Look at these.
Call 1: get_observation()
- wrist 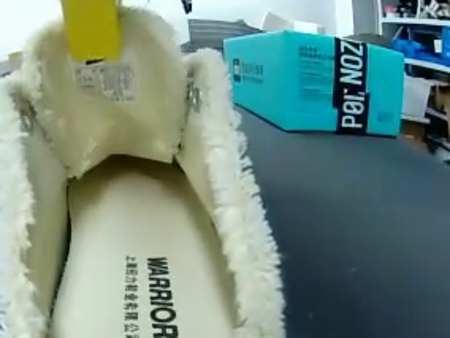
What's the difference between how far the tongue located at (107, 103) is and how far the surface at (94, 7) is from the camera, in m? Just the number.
0.032
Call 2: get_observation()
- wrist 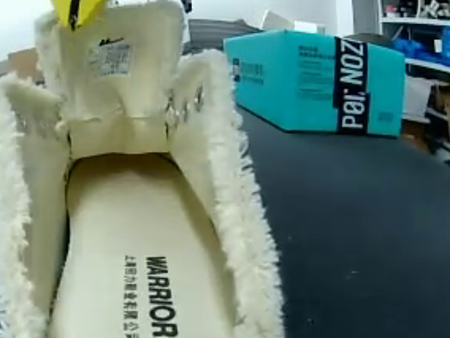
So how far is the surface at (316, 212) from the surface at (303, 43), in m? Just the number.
0.284
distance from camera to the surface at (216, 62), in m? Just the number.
0.121
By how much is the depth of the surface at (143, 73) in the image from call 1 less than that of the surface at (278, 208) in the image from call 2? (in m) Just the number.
0.119
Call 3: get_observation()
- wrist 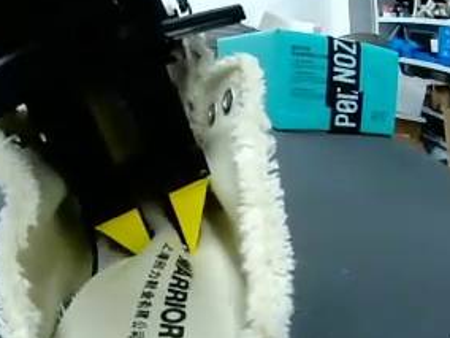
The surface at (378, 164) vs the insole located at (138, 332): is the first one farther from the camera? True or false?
True
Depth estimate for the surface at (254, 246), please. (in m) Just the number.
0.085
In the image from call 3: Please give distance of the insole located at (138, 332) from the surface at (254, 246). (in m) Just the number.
0.046
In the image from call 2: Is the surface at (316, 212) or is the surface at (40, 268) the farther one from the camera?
surface at (316, 212)
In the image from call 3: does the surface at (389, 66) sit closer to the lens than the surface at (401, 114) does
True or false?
True
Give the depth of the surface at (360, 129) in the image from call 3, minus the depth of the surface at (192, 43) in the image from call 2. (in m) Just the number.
-2.387
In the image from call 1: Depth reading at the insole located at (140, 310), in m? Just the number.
0.091
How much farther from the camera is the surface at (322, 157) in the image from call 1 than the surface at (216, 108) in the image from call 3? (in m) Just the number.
0.238
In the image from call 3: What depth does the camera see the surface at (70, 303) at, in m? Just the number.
0.100
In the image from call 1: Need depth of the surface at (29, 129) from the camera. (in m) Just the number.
0.103
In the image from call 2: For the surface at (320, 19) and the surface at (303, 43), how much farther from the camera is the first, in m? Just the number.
2.890
